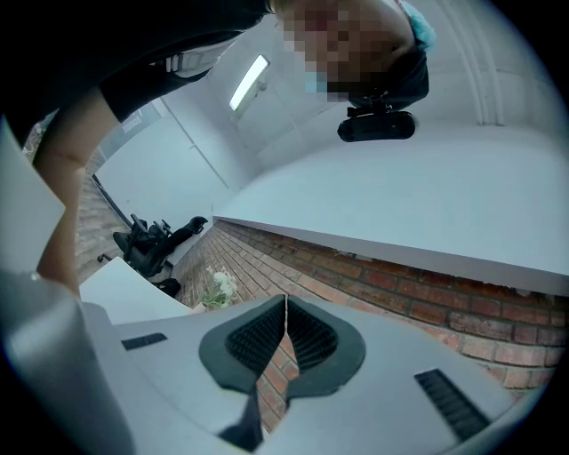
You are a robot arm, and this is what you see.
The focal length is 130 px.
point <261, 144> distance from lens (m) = 2.6
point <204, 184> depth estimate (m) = 2.6
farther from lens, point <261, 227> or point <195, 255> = point <195, 255>
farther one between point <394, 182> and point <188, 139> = point <188, 139>
